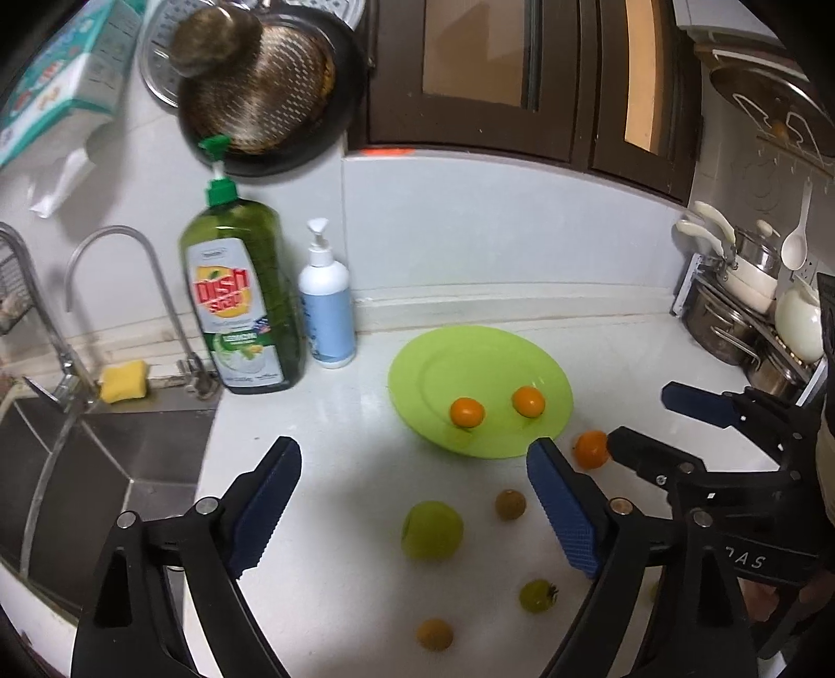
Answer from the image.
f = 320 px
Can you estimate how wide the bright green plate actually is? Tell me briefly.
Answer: It's about 0.217 m across.
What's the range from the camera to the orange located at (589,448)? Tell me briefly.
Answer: 0.277 m, roughly.
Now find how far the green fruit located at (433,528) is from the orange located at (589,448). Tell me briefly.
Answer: About 0.180 m apart.
